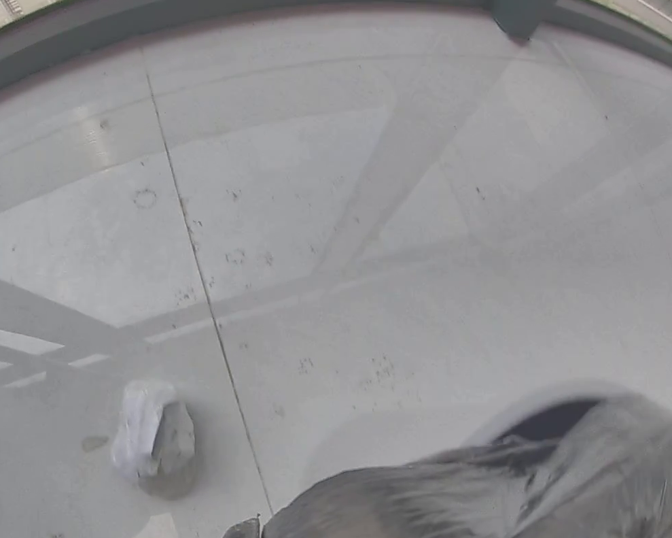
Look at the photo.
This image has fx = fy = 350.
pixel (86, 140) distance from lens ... 384 millimeters
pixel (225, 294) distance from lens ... 361 millimeters
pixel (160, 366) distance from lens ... 319 millimeters
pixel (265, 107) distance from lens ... 454 millimeters
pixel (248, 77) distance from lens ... 468 millimeters
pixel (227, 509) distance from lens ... 288 millimeters
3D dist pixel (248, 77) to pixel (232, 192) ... 192 millimeters
